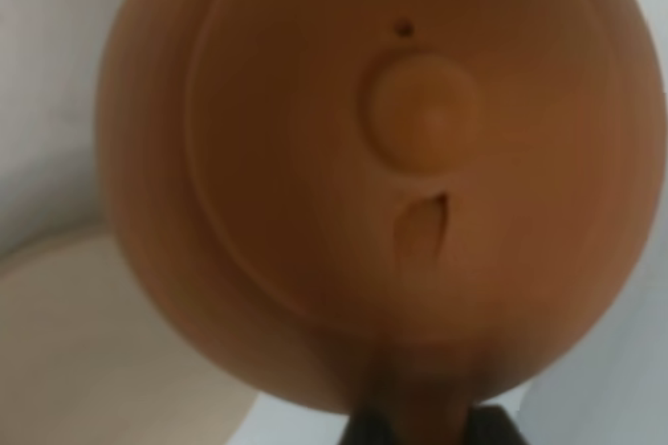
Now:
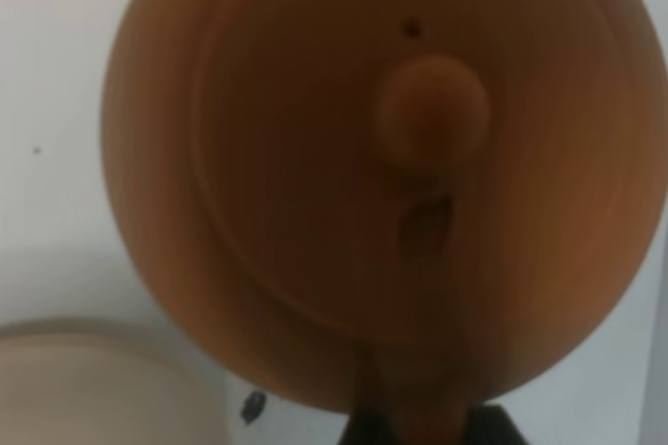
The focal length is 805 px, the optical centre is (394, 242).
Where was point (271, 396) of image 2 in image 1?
hidden
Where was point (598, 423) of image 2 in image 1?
hidden
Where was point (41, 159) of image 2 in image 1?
hidden
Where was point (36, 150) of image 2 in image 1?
hidden
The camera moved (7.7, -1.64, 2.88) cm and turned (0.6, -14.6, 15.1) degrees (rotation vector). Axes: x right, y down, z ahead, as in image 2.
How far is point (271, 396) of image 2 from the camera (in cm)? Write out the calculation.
Match in image 1: hidden, so can't triangulate
Estimated depth ≈ 23.4 cm
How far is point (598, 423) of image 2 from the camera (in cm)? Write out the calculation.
Match in image 1: hidden, so can't triangulate
Estimated depth ≈ 35.7 cm
